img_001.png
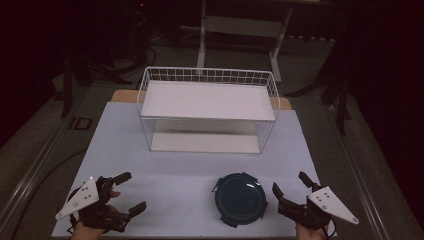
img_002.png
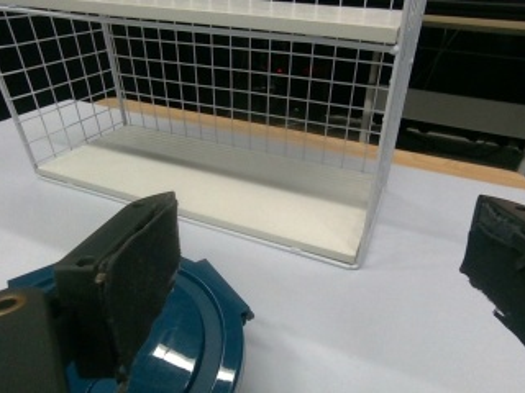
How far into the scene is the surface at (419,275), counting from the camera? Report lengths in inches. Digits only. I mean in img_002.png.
12.2
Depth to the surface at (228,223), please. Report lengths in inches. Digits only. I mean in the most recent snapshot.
14.1
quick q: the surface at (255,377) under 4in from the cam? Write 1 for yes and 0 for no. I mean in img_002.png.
0
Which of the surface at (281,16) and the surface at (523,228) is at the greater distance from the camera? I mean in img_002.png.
surface at (281,16)
